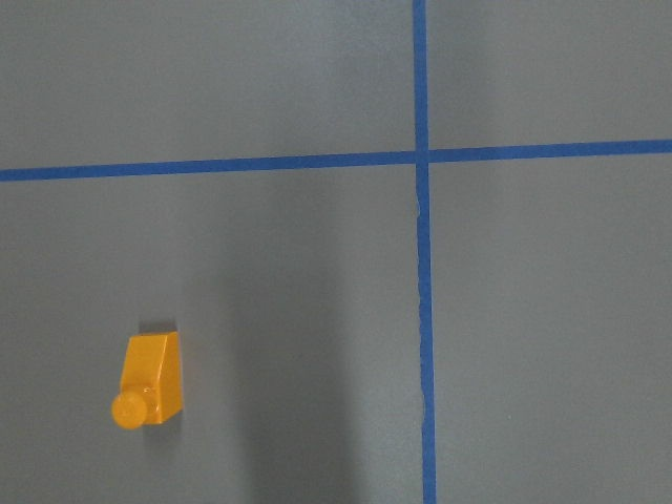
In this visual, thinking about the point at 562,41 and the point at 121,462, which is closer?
the point at 562,41

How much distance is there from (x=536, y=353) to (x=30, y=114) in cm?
45.3

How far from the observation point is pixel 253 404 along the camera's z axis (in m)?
0.39

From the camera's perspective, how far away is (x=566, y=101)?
0.36m

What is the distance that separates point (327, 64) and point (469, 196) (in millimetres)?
153

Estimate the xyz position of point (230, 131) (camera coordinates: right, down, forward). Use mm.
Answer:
(-86, -96, 391)

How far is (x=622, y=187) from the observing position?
36.1 cm

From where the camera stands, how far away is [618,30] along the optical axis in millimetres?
362

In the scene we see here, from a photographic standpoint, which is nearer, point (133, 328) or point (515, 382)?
point (515, 382)

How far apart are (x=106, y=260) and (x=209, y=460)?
0.599 ft

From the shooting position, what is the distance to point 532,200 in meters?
0.37

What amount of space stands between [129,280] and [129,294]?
0.037 feet

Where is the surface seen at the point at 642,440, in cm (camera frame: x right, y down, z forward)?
(22.5, 14.1, 35.7)

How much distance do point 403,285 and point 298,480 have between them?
0.573 feet

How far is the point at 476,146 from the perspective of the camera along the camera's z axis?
37.2cm

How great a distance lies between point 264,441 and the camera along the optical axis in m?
0.39

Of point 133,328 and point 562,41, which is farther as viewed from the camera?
point 133,328

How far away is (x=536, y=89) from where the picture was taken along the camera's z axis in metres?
0.37

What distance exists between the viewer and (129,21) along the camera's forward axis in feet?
1.31

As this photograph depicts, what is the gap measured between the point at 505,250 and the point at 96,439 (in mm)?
363

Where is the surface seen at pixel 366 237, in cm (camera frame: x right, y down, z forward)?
(2.3, -1.0, 37.9)
